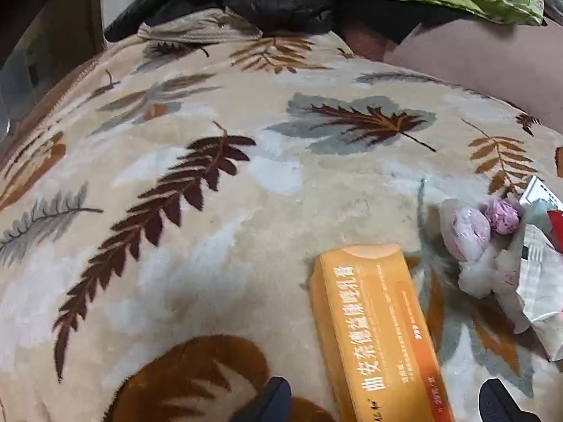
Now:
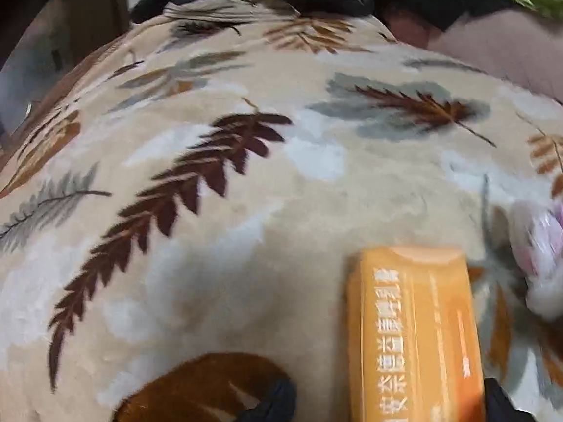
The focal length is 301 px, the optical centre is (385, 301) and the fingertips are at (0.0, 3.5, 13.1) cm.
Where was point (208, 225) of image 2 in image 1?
[189, 234]
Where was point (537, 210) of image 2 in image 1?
[462, 205]
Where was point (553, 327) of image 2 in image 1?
[484, 303]
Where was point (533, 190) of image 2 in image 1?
[469, 188]
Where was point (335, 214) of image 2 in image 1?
[292, 221]
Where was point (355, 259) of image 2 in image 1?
[314, 258]
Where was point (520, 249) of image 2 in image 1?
[449, 239]
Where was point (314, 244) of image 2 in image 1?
[276, 246]
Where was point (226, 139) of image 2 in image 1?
[200, 160]
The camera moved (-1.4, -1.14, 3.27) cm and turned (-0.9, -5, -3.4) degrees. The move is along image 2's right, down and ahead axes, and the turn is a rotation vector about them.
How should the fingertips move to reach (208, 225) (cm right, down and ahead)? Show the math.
In image 1: (189, 234)
Lens distortion: too large to triangulate
Estimated depth ≈ 13.6 cm
Right of the camera ≈ -9.4 cm
Down from the camera ≈ -4.0 cm
From the fingertips = (right, down, depth) - fingertips = (-9.4, -4.0, 13.6) - (0.0, 3.5, 13.1) = (-9.4, -7.5, 0.5) cm
Would the fingertips close on that exact spot? no
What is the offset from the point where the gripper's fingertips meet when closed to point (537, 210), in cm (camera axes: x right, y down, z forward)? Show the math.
In image 1: (462, 205)
Lens distortion: too large to triangulate
Estimated depth ≈ 14.5 cm
Right of the camera ≈ 8.3 cm
Down from the camera ≈ -5.0 cm
From the fingertips = (right, down, depth) - fingertips = (8.3, -5.0, 14.5) - (0.0, 3.5, 13.1) = (8.3, -8.5, 1.4) cm
Would the fingertips close on that exact spot? no
